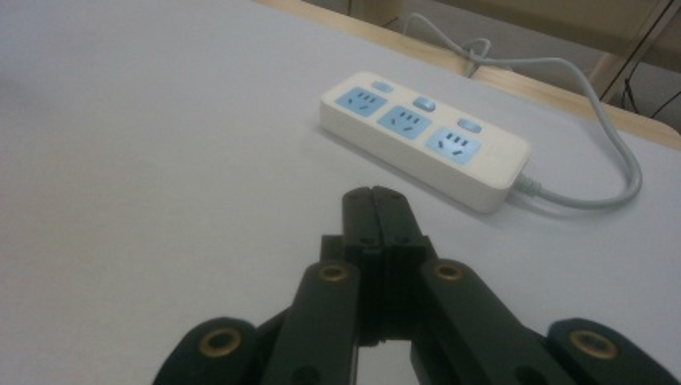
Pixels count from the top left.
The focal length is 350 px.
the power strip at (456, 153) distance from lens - 25.6 centimetres
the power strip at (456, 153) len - 16.4 centimetres
